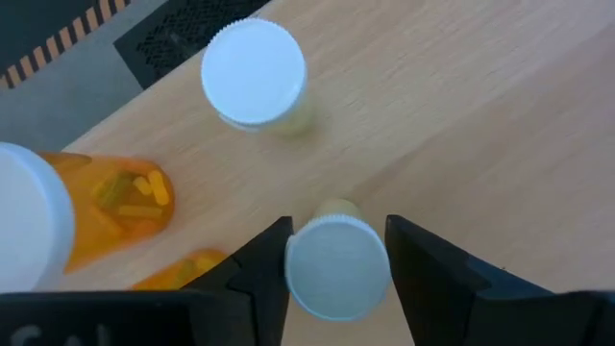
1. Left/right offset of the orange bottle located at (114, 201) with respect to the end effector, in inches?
left by 3.1 in
